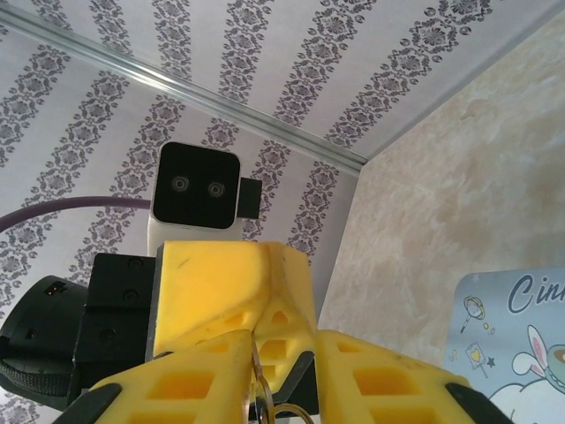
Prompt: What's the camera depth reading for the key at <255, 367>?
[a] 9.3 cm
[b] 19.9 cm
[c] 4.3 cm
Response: a

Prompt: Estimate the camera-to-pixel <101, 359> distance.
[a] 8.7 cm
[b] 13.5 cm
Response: b

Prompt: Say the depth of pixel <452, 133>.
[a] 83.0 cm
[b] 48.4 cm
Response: b

